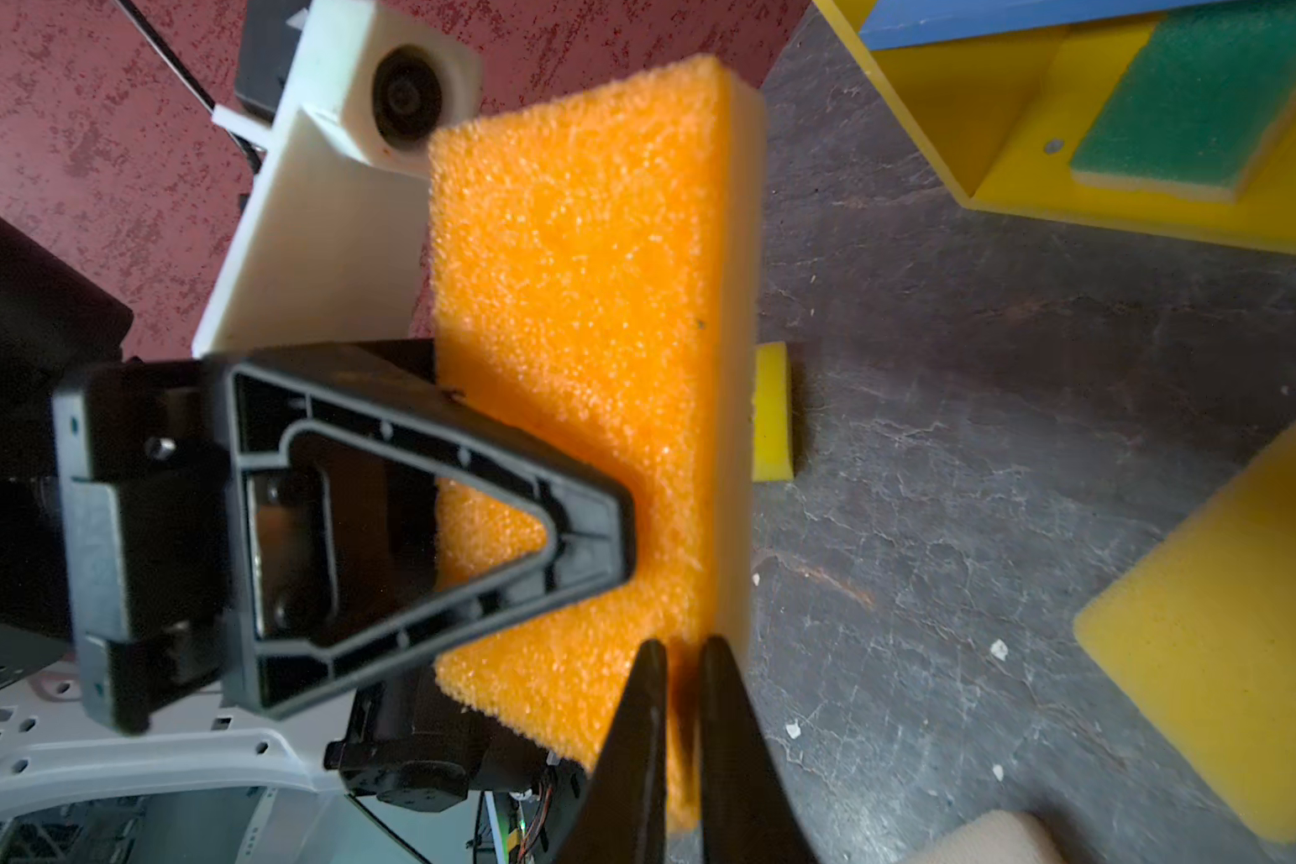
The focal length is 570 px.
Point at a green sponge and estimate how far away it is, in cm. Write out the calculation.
Position in the image: (1230, 64)
Edges: (1154, 32), (1286, 125)
Size in the image = √((1286 - 1154)² + (125 - 32)²) = 161 px
Real size ≈ 7.7 cm
Depth = focal length × real size / size in the image = 570 × 7.7 / 161 = 27.3 cm
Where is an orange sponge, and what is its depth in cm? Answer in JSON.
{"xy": [596, 197], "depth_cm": 10.0}
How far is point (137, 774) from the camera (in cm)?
29.8
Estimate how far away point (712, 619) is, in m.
0.090
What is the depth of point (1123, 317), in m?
0.269
